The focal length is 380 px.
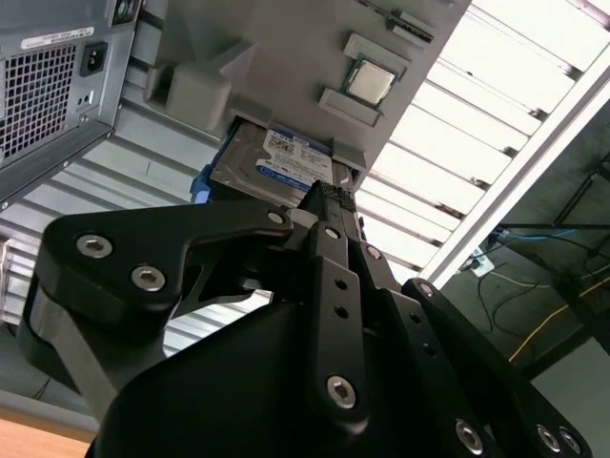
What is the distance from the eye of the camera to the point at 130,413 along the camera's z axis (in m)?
0.053

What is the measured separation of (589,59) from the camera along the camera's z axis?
1.044 ft

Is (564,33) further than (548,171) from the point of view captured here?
No

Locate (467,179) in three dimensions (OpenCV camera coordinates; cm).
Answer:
(16.8, -4.8, 38.6)

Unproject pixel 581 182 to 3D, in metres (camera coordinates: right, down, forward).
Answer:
(0.935, -0.149, 1.254)

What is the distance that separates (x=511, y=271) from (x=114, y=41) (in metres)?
1.538

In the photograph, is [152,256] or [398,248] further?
[398,248]

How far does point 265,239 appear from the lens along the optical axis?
0.351ft

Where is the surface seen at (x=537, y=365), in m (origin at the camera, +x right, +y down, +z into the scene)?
(1.083, 0.642, 1.732)

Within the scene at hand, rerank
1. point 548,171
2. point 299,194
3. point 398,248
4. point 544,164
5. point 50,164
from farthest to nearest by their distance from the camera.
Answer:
point 548,171
point 398,248
point 544,164
point 50,164
point 299,194

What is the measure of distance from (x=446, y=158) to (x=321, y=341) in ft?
1.121

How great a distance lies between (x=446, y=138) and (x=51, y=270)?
0.357 meters

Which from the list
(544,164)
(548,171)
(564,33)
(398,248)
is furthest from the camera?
(548,171)

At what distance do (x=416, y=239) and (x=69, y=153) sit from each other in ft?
1.133

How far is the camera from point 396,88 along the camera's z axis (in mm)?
328

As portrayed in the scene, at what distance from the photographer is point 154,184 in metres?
0.400

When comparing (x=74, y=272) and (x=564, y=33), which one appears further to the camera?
(x=564, y=33)

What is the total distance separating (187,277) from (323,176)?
8.27 inches

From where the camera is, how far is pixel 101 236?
76 millimetres

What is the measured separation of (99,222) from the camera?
0.079 metres

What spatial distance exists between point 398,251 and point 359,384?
379mm

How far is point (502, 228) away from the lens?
1.333 meters

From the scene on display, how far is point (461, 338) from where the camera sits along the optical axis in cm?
10.1
